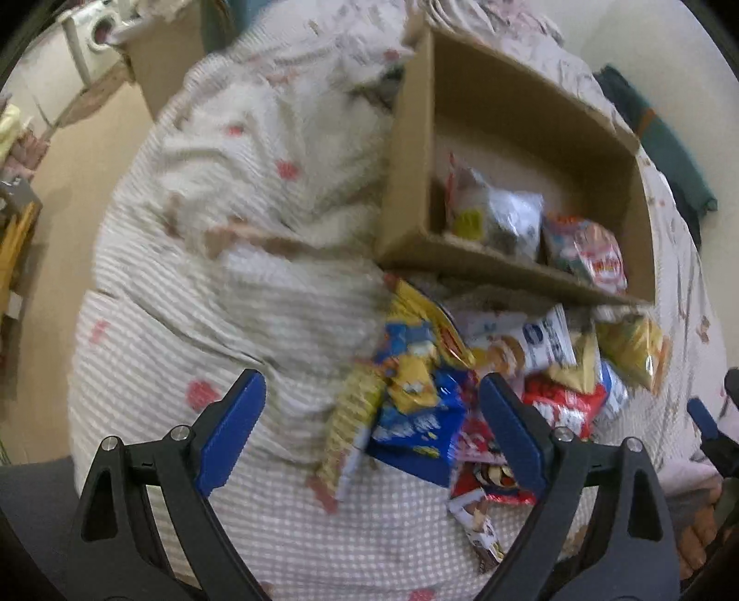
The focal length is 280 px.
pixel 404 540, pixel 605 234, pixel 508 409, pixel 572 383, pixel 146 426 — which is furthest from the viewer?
pixel 605 234

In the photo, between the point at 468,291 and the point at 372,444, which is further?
the point at 468,291

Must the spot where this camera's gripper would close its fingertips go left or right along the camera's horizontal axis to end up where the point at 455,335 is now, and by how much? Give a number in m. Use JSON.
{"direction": "right", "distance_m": 0.045}

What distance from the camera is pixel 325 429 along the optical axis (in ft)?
0.527

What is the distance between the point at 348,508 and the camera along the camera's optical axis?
14.6cm

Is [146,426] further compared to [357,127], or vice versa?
[357,127]

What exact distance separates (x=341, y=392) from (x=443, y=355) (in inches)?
2.69

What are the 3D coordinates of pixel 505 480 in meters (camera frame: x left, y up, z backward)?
(-0.096, -0.131, -0.155)

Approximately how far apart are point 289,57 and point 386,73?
0.460 ft

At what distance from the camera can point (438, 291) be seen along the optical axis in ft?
0.666

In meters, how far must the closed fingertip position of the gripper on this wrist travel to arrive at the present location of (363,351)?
0.047

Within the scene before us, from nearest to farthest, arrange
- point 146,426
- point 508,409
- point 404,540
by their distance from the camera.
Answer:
point 508,409 → point 146,426 → point 404,540

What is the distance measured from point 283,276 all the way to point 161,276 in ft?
0.330

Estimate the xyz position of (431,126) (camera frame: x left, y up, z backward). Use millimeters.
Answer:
(-33, 91, -131)

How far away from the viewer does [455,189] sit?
20.8cm

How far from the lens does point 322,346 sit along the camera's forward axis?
17.4 cm

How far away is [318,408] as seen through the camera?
16.4cm

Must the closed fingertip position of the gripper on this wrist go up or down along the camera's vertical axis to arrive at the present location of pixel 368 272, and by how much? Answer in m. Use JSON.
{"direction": "up", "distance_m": 0.051}

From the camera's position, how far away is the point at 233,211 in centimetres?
18.3

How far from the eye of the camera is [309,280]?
17.9 centimetres

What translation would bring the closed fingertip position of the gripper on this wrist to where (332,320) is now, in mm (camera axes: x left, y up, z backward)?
(24, 20, -45)

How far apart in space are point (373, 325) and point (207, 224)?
13.8 cm

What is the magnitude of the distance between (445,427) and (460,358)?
3.7cm

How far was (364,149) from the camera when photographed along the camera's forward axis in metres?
0.233

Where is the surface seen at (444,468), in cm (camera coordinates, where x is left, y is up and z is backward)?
(-3.5, -8.1, -11.4)

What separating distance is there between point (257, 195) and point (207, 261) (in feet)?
0.210

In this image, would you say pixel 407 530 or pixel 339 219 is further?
pixel 339 219
